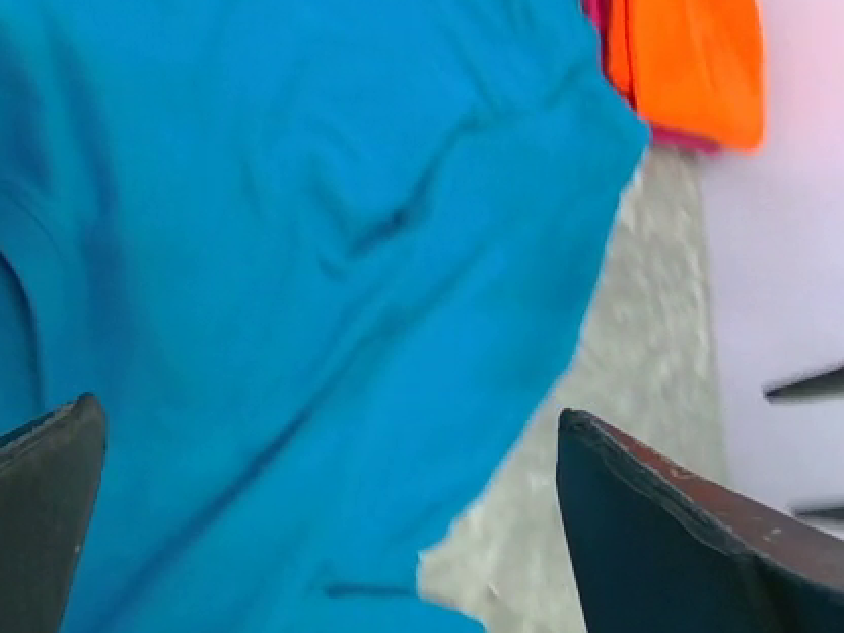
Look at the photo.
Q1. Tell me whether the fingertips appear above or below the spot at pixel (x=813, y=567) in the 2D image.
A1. In the 2D image, the fingertips are above the spot at pixel (x=813, y=567).

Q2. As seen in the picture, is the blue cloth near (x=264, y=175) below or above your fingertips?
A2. The blue cloth near (x=264, y=175) appears above the fingertips in the picture.

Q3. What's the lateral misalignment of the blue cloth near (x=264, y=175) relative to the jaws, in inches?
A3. It's 1.5 inches to the left.

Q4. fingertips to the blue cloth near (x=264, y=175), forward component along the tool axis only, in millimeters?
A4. Around 198 millimeters forward.

